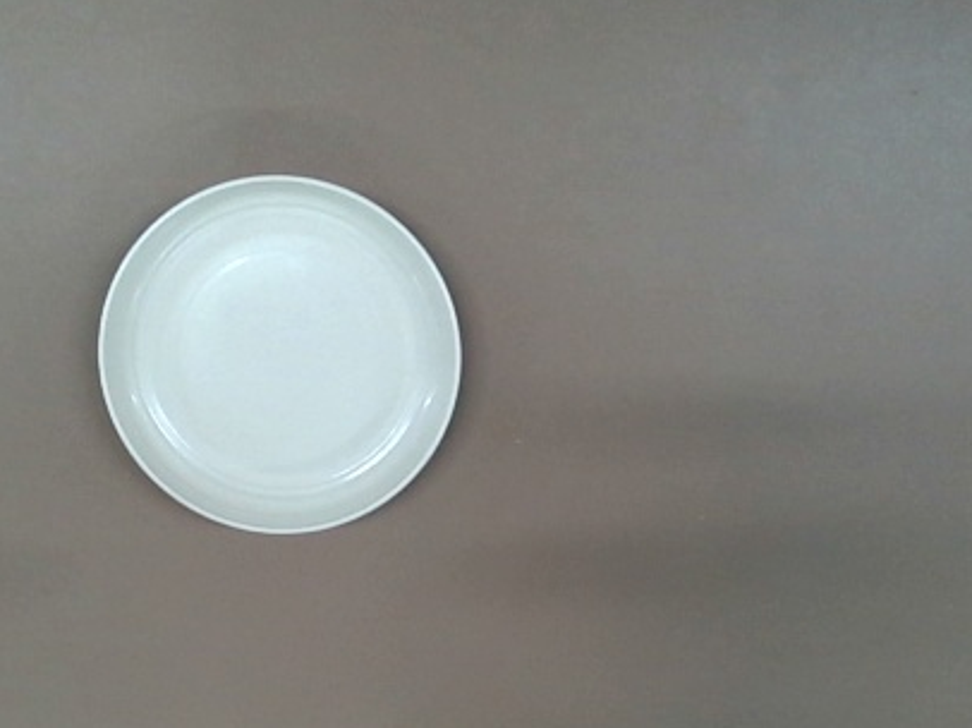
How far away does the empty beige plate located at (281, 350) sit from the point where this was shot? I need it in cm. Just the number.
52.8
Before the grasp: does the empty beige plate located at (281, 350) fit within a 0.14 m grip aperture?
no
